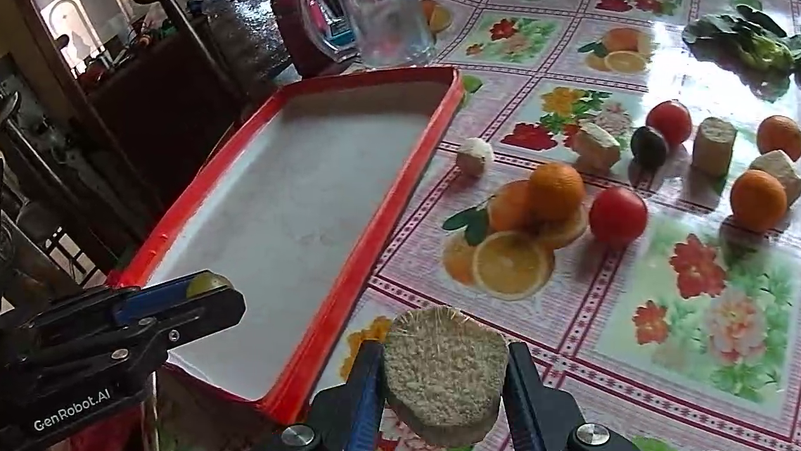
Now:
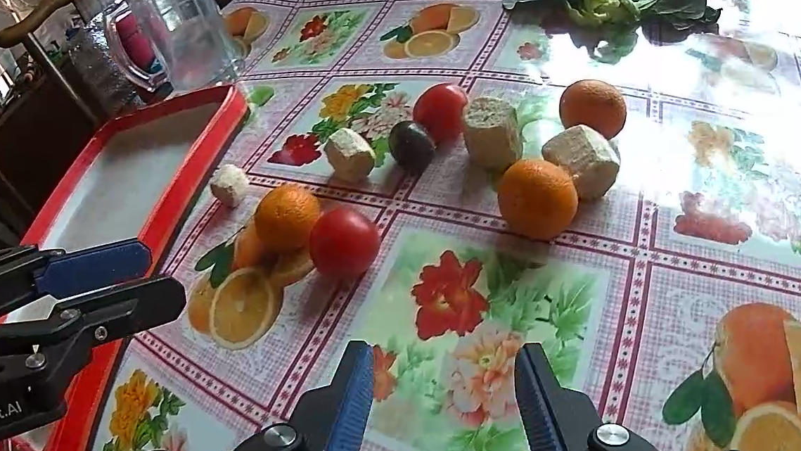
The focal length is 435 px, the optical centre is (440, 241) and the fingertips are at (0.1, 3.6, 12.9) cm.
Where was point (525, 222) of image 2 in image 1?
[751, 218]
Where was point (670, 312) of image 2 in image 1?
out of view
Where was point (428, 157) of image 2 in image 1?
[663, 159]
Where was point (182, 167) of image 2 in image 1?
[425, 134]
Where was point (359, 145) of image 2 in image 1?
[611, 139]
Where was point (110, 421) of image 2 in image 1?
[340, 367]
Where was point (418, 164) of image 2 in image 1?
[655, 163]
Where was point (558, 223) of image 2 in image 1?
[771, 221]
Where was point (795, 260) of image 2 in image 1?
out of view
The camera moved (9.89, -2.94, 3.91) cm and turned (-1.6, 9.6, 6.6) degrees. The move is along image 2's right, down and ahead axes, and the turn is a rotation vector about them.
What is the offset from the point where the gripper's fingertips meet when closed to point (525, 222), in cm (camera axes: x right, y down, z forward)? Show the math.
In image 1: (751, 218)
Lens distortion: too large to triangulate
Estimated depth ≈ 18.3 cm
Right of the camera = (x − centre x) × depth ÷ focal length = (525 − 440) × 18.3 ÷ 435 = 3.6 cm
Down from the camera = (y − centre y) × depth ÷ focal length = (222 − 241) × 18.3 ÷ 435 = -0.8 cm
Offset = (right, down, depth) − fingertips = (3.6, -0.8, 18.3) − (0.1, 3.6, 12.9) = (3.5, -4.4, 5.4) cm
Between the fingers? no
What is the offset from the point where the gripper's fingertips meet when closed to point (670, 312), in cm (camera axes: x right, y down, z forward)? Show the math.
In image 1: out of view, so can't triangulate
Estimated depth ≈ 15.7 cm
Right of the camera ≈ 9.4 cm
Down from the camera ≈ 2.9 cm
Offset = (right, down, depth) − fingertips = (9.4, 2.9, 15.7) − (0.1, 3.6, 12.9) = (9.3, -0.7, 2.8) cm
Between the fingers? no
